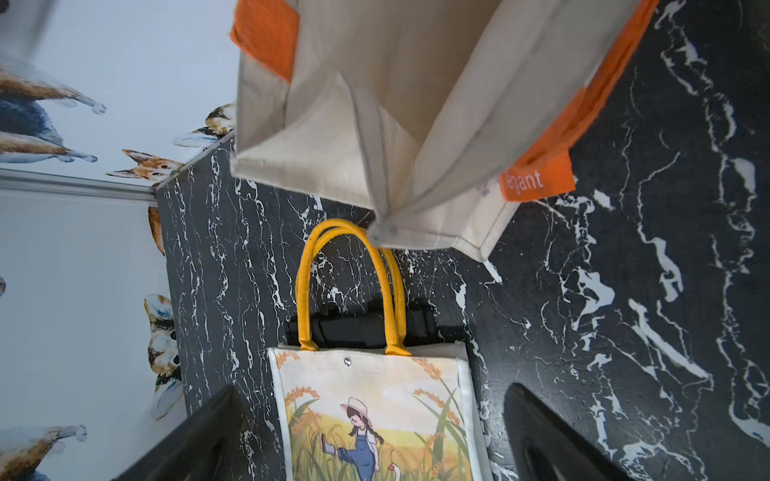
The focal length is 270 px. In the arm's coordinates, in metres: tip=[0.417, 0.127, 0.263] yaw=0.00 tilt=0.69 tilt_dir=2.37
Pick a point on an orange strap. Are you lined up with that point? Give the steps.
Orange strap: at (266, 25)
Going straight down, the gripper lands at: (486, 291)
Gap right in the image ≈ -0.085 m
Gap up in the image ≈ 0.168 m
Image right, in the arm's axes = (cos(yaw), sin(yaw)) = (cos(0.00), sin(0.00)) = (1.000, 0.000)
Image up, in the arm's axes = (-sin(yaw), cos(yaw)) = (0.000, 1.000)
Move = gap right · image right + gap up · image up = -0.085 · (1.000, 0.000) + 0.168 · (0.000, 1.000) = (-0.085, 0.168) m
New position = tip + move = (0.417, 0.127) + (-0.085, 0.168) = (0.332, 0.295) m
Distance to move = √((-0.085)² + 0.168²) = 0.188 m
Lined up (within 0.02 m)? 0.188 ≥ 0.02, so no
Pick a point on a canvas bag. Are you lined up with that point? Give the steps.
Canvas bag: at (402, 389)
Going straight down, the gripper lands at: (486, 291)
Gap right in the image ≈ -0.092 m
Gap up in the image ≈ -0.119 m
Image right, in the arm's axes = (cos(yaw), sin(yaw)) = (cos(0.00), sin(0.00)) = (1.000, 0.000)
Image up, in the arm's axes = (-sin(yaw), cos(yaw)) = (0.000, 1.000)
Move = gap right · image right + gap up · image up = -0.092 · (1.000, 0.000) + (-0.119) · (0.000, 1.000) = (-0.092, -0.119) m
New position = tip + move = (0.417, 0.127) + (-0.092, -0.119) = (0.325, 0.008) m
Distance to move = √((-0.092)² + (-0.119)²) = 0.150 m
Lined up (within 0.02 m)? 0.150 ≥ 0.02, so no
